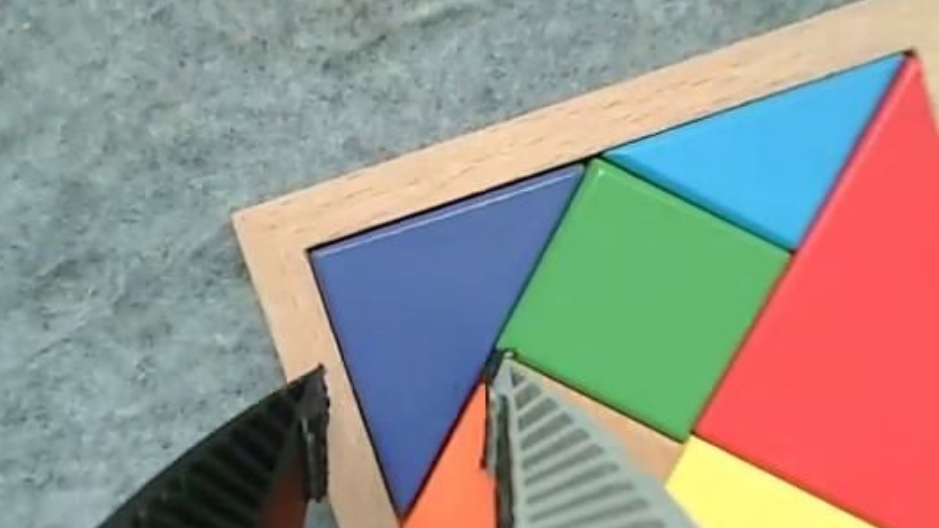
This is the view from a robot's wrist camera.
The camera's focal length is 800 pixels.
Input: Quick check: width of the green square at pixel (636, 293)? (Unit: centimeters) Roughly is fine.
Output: Looks like 3 cm.
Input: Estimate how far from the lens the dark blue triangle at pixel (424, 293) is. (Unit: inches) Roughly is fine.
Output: Around 5 in.
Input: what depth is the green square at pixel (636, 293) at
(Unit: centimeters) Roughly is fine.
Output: Maybe 13 cm.
